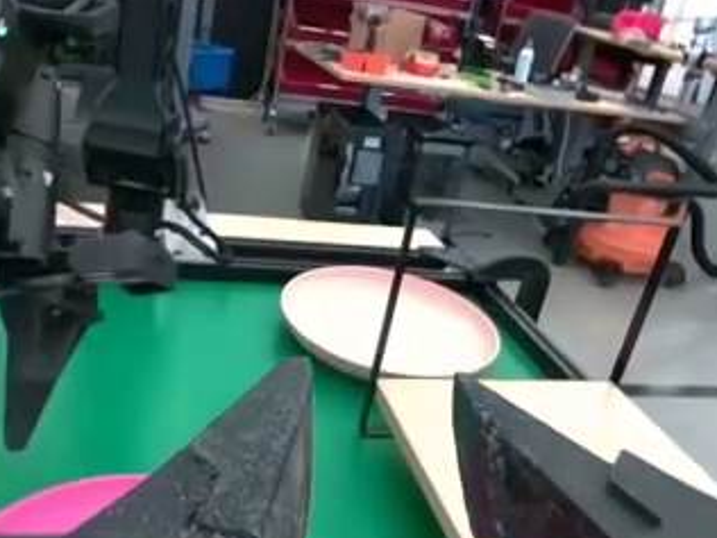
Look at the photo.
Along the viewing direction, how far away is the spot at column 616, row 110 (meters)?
3.252
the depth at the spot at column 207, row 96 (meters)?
3.773
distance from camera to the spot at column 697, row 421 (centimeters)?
230.1
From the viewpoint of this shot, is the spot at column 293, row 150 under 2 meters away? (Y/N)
N
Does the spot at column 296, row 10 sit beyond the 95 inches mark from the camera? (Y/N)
Y
